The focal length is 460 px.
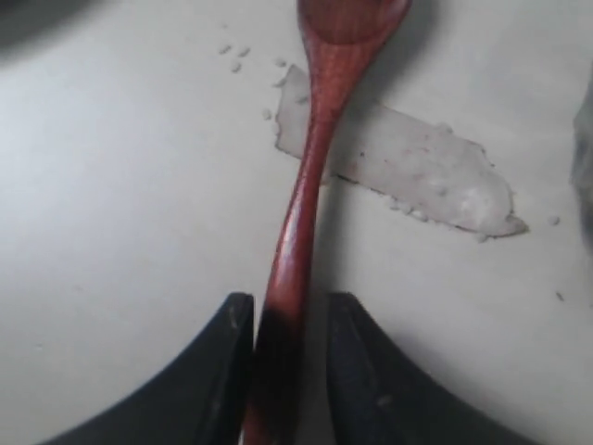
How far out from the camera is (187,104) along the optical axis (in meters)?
0.16

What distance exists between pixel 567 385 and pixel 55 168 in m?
0.17

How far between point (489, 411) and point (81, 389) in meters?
0.12

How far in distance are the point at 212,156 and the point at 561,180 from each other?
0.11 meters

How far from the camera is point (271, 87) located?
0.16 meters

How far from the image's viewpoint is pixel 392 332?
137mm

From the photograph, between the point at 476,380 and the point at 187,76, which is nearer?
the point at 476,380

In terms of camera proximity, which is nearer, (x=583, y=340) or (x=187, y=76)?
(x=583, y=340)

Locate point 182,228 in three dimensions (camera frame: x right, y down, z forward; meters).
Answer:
(-0.036, 0.008, 0.146)

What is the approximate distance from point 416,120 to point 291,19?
0.187ft

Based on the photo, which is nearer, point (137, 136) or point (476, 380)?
point (476, 380)

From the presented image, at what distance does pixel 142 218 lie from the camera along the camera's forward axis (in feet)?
0.48

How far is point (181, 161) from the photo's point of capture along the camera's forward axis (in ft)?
0.50

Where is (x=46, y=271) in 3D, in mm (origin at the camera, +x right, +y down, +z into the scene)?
(-78, 21, 144)

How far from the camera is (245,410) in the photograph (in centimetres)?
10.8

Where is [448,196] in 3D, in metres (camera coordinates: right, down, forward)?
(0.049, -0.002, 0.145)

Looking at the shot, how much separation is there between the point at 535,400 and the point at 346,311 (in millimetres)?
71

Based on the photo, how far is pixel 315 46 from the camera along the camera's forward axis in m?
0.14

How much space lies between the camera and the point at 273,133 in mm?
152

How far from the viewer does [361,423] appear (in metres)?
0.08

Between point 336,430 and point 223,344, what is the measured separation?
3.8cm
